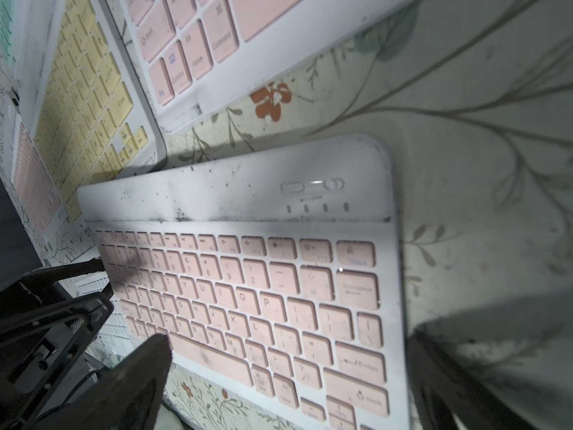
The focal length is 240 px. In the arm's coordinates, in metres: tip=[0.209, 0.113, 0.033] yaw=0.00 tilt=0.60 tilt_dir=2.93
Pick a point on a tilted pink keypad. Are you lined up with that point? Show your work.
Tilted pink keypad: pixel (253, 298)
Spot straight below the gripper: (309, 324)
Error right in the image ≈ -0.031 m
Error up in the image ≈ 0.002 m
Image right, in the arm's axes = (cos(yaw), sin(yaw)) = (cos(0.00), sin(0.00)) = (1.000, 0.000)
Image up, in the arm's axes = (-sin(yaw), cos(yaw)) = (0.000, 1.000)
Move = error right * image right + error up * image up = -0.031 * (1.000, 0.000) + 0.002 * (0.000, 1.000) = (-0.031, 0.002) m
Target = tip + move = (0.209, 0.113) + (-0.031, 0.002) = (0.178, 0.115) m
Distance to move = sqrt((-0.031)^2 + 0.002^2) = 0.031 m
Lined up (within 0.02 m)? 0.031 >= 0.02, so no
